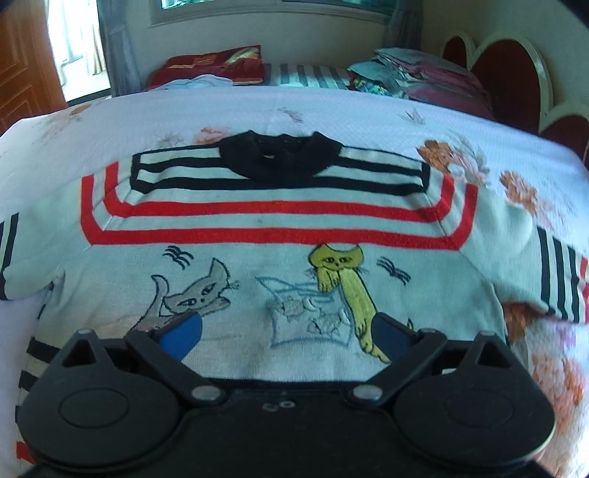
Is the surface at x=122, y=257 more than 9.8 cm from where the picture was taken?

yes

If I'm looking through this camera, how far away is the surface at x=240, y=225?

26.1 cm

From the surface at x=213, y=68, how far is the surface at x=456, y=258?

148.1 cm

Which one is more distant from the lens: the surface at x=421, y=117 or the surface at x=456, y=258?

the surface at x=421, y=117

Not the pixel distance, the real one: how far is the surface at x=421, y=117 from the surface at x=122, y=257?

54.5 cm

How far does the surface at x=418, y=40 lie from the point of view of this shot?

129.1 cm

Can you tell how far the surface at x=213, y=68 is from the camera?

119.2 cm

